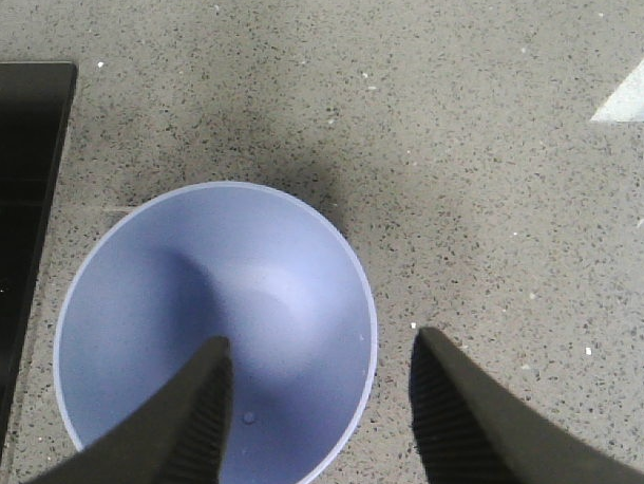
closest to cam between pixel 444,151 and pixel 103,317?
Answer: pixel 103,317
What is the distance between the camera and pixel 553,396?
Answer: 288 millimetres
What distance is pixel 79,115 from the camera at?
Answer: 354 millimetres
